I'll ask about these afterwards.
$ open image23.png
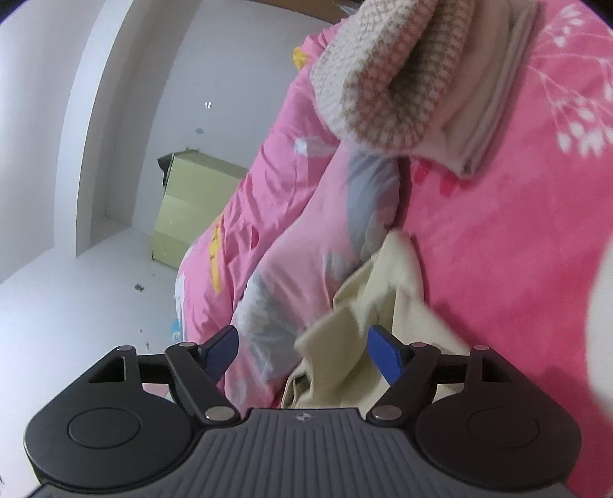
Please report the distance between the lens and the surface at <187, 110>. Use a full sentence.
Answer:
The z-distance from the camera to the surface at <187, 110> is 221.9 cm.
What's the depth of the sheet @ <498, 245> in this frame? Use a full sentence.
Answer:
The sheet @ <498, 245> sits 16.9 cm from the camera.
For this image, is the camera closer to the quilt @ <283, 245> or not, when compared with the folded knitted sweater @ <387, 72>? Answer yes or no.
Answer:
no
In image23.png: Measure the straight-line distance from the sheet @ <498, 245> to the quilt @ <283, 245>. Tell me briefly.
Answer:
Straight-line distance, the sheet @ <498, 245> to the quilt @ <283, 245>: 33.5 cm.
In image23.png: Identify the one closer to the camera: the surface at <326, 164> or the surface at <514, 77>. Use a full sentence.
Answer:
Of the surface at <326, 164> and the surface at <514, 77>, the one in front from the camera's view is the surface at <514, 77>.
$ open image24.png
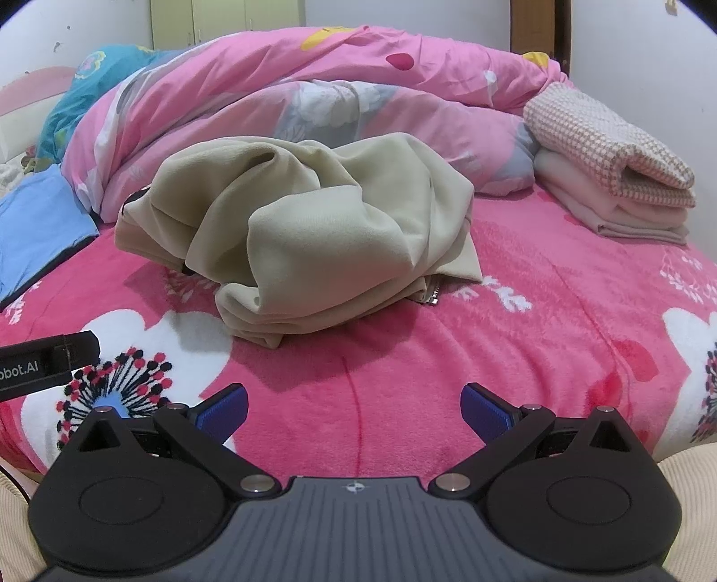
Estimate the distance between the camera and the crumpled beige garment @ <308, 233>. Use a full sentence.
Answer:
The camera is separated from the crumpled beige garment @ <308, 233> by 18.8 cm.
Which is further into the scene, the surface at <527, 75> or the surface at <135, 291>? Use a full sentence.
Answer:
Looking at the surface at <527, 75> and the surface at <135, 291>, the one further back is the surface at <527, 75>.
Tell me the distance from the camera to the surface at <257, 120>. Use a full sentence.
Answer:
By my estimate, the surface at <257, 120> is 43.4 cm from the camera.
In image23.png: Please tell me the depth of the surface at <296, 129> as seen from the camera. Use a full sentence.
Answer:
The photo places the surface at <296, 129> at a depth of 53.5 cm.
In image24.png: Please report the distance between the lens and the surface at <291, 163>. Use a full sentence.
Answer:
The surface at <291, 163> lies at roughly 18.9 cm from the camera.
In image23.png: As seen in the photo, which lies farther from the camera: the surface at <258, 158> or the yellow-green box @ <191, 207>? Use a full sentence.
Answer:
Of the two, the surface at <258, 158> and the yellow-green box @ <191, 207>, the farther is the yellow-green box @ <191, 207>.
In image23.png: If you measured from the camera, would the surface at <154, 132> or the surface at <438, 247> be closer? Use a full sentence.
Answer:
When the surface at <154, 132> and the surface at <438, 247> are compared by distance to the camera, the closer is the surface at <438, 247>.
